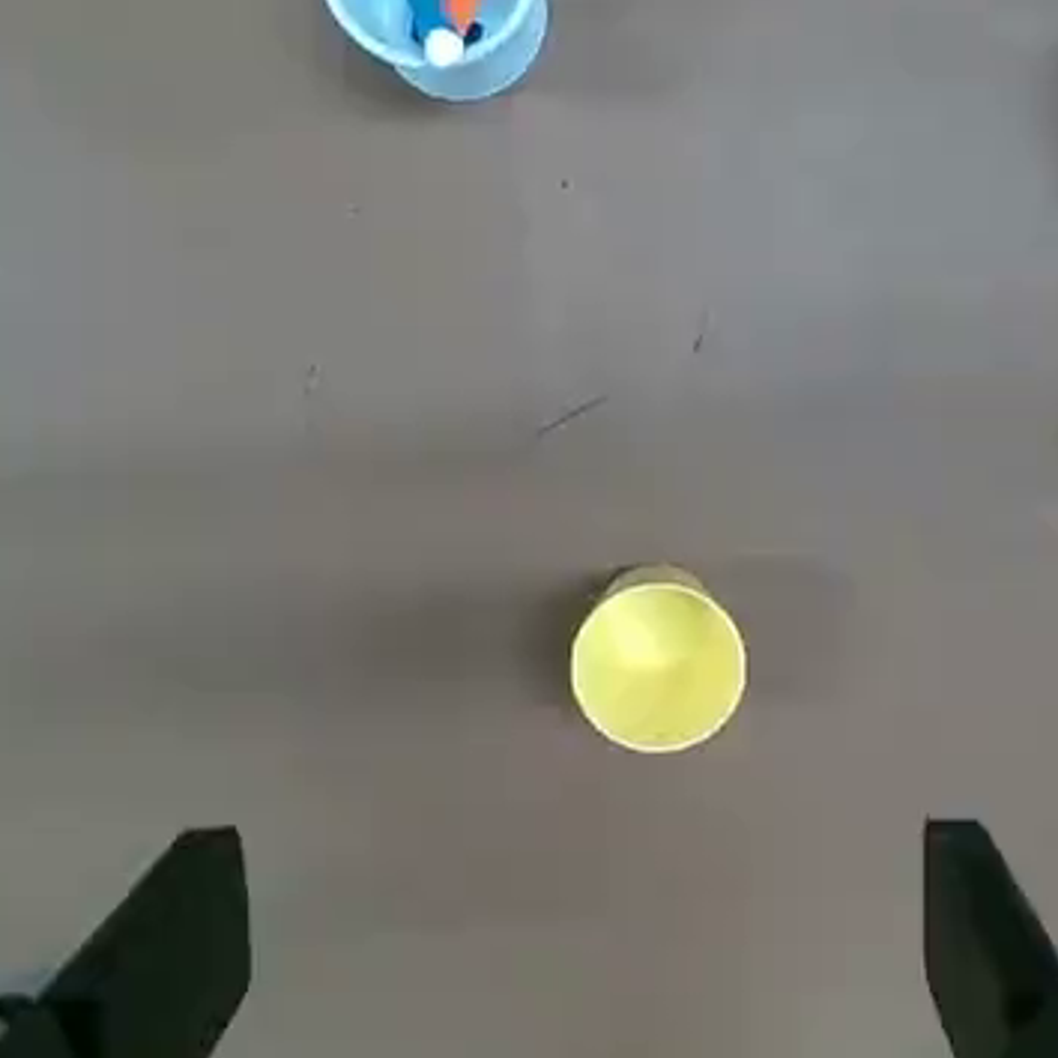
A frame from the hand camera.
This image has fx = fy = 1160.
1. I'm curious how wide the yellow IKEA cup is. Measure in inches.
3.1
